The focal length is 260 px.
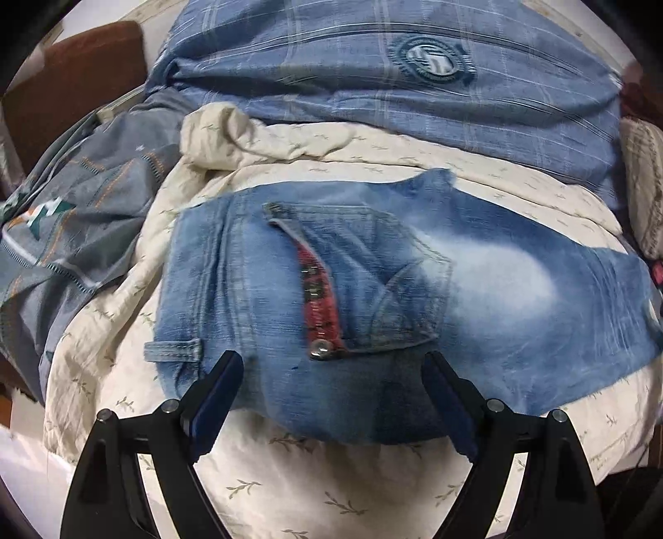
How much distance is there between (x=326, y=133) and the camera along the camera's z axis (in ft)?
1.16

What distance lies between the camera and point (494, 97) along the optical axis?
0.27 m

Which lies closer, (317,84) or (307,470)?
(307,470)

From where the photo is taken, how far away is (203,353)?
13.0cm

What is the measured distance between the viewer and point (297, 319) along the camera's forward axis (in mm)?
134

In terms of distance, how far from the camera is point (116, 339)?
163 mm

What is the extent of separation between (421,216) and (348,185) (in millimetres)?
70

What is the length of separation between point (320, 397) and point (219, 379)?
52 millimetres

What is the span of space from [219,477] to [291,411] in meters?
0.08

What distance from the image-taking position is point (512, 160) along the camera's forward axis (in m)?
0.32

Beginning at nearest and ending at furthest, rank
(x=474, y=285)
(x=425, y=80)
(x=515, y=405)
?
1. (x=515, y=405)
2. (x=474, y=285)
3. (x=425, y=80)

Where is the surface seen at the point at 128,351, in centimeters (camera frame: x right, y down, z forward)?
(-17.0, 5.6, 15.8)

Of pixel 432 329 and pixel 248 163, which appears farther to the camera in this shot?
pixel 248 163

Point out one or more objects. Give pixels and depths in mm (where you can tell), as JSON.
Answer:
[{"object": "blue plaid pillow", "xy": [373, 83], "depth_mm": 303}, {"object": "grey-blue patterned blanket", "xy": [83, 228]}, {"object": "cream leaf-print quilt", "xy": [290, 489], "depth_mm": 113}]

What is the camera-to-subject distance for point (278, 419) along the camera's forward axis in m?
0.11

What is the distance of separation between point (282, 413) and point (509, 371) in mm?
149

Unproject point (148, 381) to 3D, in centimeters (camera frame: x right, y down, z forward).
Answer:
(-13.9, 7.3, 14.7)

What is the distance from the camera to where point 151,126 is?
27.9 cm
